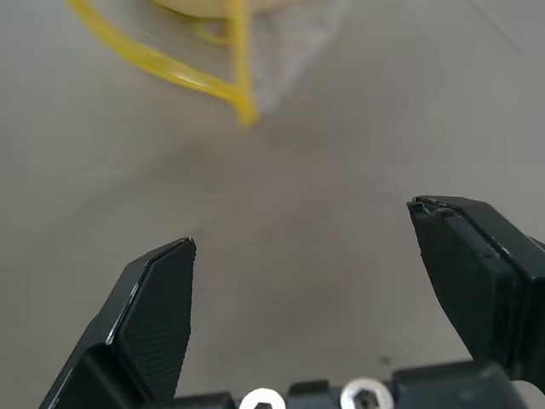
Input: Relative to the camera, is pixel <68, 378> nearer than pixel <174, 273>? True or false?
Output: true
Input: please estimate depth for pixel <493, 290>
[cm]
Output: 6.1 centimeters
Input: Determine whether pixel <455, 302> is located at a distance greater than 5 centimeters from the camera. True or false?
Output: true
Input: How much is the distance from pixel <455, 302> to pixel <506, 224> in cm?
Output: 2.0 centimeters
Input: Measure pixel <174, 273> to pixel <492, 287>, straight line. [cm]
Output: 7.1 centimeters
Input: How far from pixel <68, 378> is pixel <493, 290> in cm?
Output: 7.8 centimeters
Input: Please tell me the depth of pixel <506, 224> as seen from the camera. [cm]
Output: 6.9 centimeters
